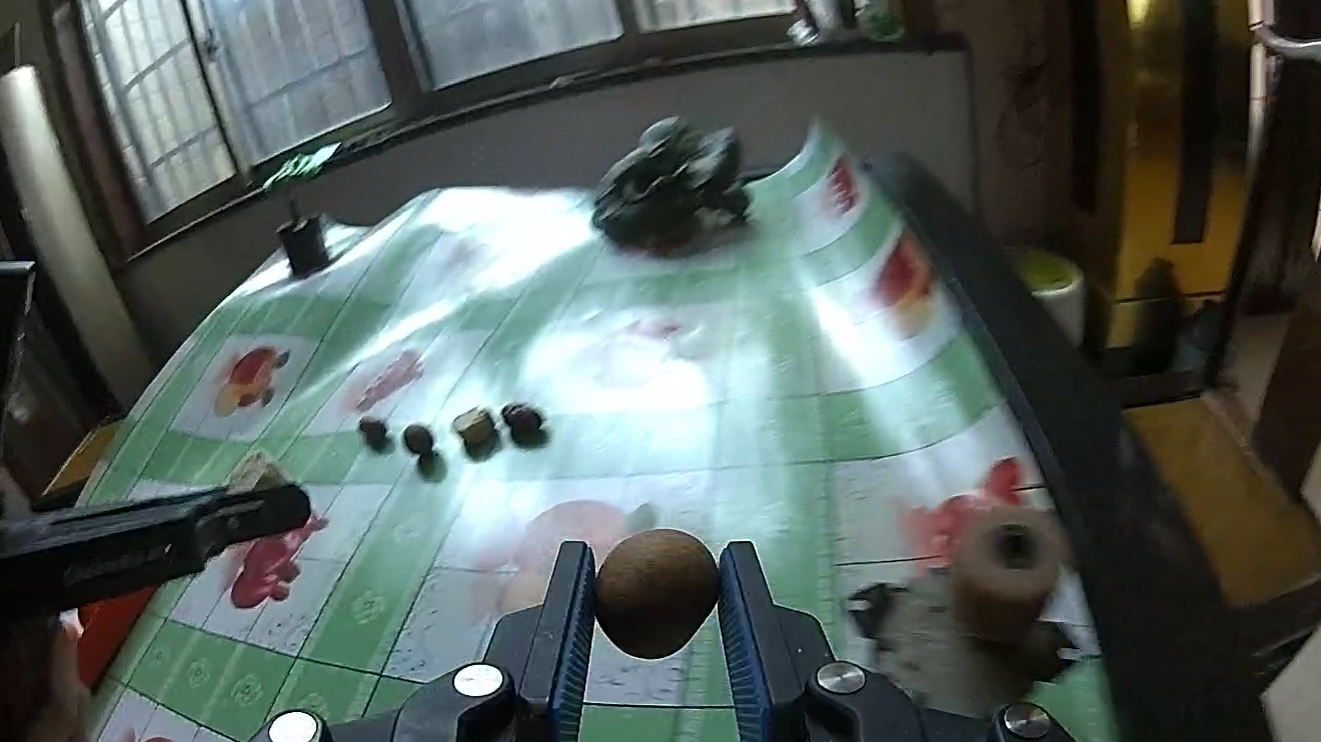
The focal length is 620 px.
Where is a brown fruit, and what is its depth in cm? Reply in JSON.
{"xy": [658, 578], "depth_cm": 10.8}
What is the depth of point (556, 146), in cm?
137.1
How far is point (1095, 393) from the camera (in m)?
0.288
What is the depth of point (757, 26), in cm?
125.0
